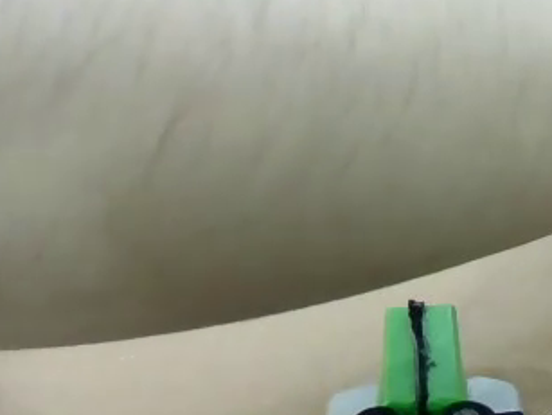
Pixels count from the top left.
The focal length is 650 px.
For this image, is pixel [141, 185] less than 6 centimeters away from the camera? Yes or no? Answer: No.
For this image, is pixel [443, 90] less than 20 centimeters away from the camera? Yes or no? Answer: Yes.
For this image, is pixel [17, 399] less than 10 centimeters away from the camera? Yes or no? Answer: No.
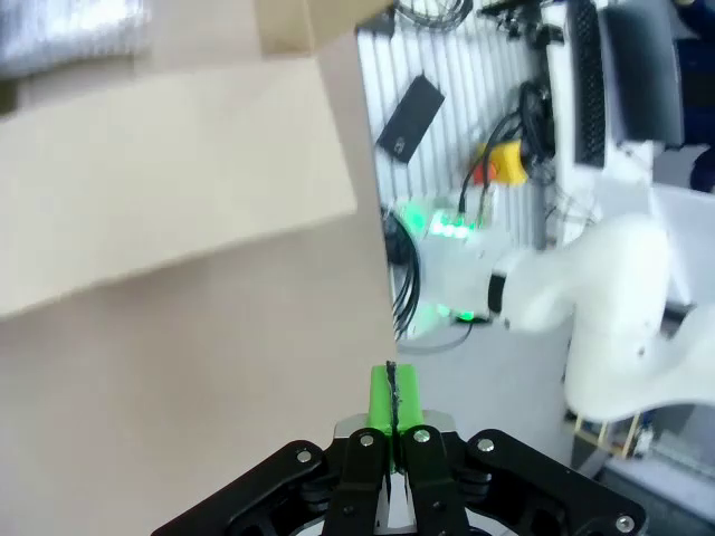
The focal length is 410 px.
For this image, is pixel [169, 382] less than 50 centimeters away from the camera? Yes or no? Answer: Yes.
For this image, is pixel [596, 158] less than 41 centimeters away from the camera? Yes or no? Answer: No.
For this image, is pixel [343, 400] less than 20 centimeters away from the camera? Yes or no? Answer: No.
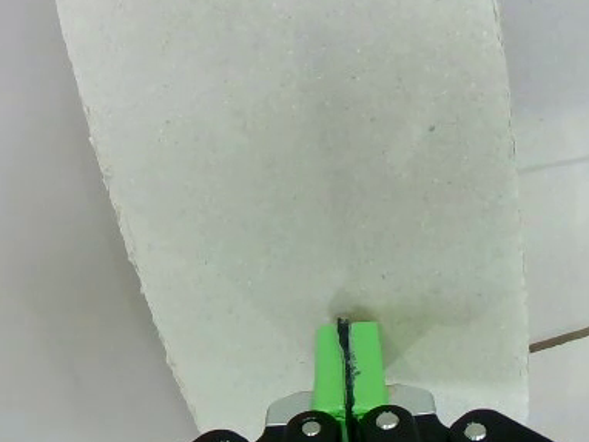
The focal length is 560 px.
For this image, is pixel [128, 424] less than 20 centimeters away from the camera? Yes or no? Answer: No.
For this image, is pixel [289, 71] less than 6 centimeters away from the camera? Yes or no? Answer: No.
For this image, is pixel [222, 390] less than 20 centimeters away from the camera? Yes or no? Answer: Yes.
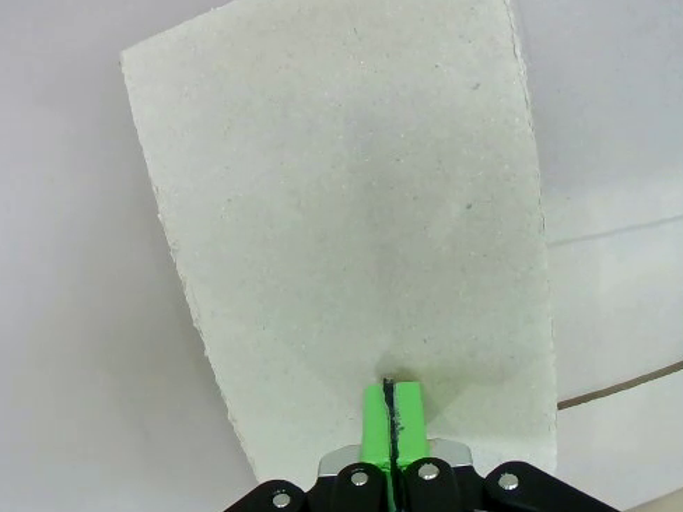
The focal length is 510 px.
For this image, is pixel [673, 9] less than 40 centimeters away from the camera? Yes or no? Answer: Yes.
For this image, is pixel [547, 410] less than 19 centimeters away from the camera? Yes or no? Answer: Yes.
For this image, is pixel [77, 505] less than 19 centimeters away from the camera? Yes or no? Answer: No.
